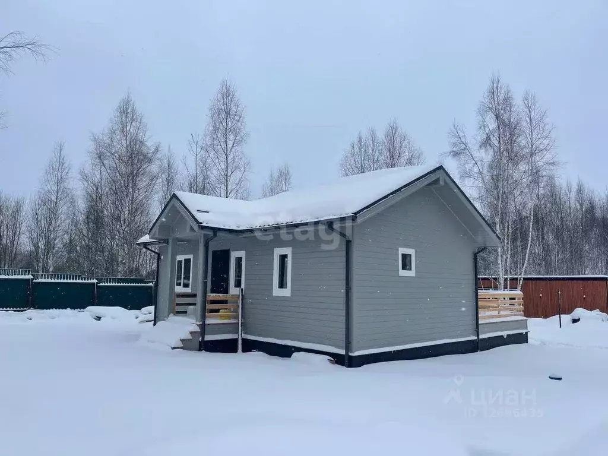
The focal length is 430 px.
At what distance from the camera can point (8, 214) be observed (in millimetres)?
34156

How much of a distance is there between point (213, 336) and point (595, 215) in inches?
1525

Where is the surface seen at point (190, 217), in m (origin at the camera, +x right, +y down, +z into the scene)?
(-2.83, -0.27, 10.63)

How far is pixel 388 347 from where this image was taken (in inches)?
373

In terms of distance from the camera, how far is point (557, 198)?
38.3 meters

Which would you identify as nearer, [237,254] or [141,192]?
[237,254]

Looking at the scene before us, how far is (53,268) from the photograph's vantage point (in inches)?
1175

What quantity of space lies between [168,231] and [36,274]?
43.0 feet

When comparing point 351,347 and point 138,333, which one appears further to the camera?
point 138,333

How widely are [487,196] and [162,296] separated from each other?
15.8m

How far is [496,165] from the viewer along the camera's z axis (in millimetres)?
20109

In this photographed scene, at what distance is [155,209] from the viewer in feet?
104

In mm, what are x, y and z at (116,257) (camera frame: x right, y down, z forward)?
(-10391, 1658, 23500)

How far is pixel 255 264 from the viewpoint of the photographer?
11.2 meters

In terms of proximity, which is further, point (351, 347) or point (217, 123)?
point (217, 123)

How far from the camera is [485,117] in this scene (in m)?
20.5

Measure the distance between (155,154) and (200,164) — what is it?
2917mm

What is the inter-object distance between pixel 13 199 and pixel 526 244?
40.5 m

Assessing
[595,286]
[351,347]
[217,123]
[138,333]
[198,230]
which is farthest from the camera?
[217,123]

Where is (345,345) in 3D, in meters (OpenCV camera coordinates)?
(0.84, 2.39, 8.67)

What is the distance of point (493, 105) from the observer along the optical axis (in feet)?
66.8

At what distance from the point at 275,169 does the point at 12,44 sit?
29.5 m

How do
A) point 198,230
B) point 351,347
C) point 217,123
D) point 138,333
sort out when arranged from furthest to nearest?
point 217,123, point 138,333, point 198,230, point 351,347
